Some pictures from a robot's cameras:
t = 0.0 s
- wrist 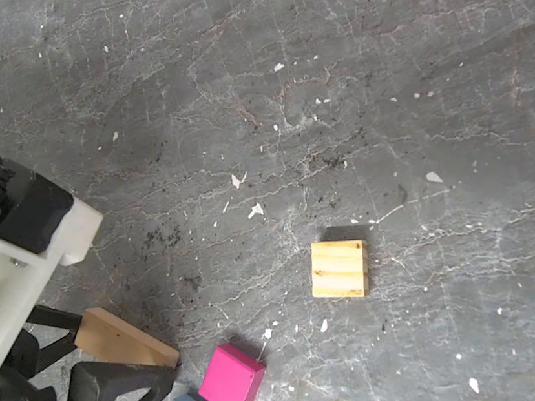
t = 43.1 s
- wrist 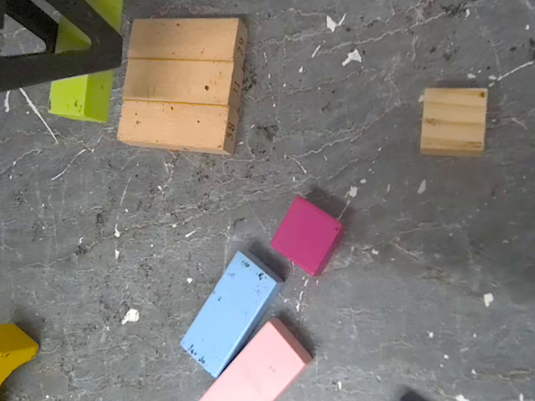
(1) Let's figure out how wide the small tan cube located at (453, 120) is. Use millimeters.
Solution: 31 millimeters
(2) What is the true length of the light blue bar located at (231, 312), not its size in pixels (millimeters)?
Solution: 61 millimeters
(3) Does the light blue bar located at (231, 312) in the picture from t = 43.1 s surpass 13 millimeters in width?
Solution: Yes
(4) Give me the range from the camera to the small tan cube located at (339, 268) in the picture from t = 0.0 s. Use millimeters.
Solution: 241 millimeters
